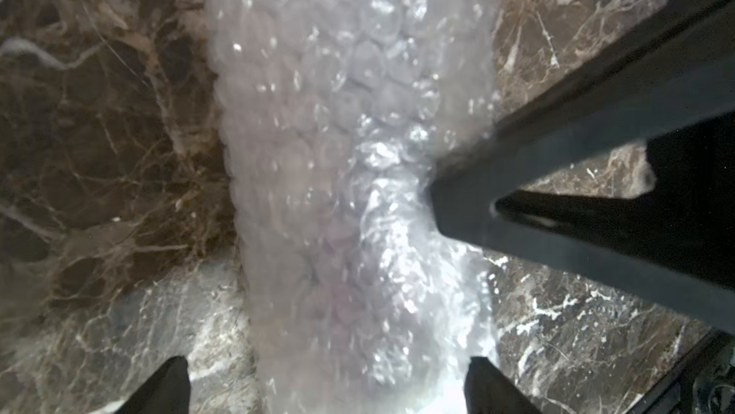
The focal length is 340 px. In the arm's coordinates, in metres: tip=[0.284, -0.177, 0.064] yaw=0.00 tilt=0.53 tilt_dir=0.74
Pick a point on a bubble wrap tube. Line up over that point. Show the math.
Bubble wrap tube: at (386, 78)
Where the gripper would land: (276, 295)
Gap right in the image ≈ 0.016 m
Gap up in the image ≈ 0.077 m
Image right, in the arm's axes = (cos(yaw), sin(yaw)) = (cos(0.00), sin(0.00)) = (1.000, 0.000)
Image up, in the arm's axes = (-sin(yaw), cos(yaw)) = (0.000, 1.000)
Move = gap right * image right + gap up * image up = 0.016 * (1.000, 0.000) + 0.077 * (0.000, 1.000) = (0.016, 0.077) m
New position = tip + move = (0.284, -0.177) + (0.016, 0.077) = (0.300, -0.100) m
Distance to move = sqrt(0.016^2 + 0.077^2) = 0.079 m
Lined up to begin with (within 0.02 m)? 0.079 >= 0.02, so no
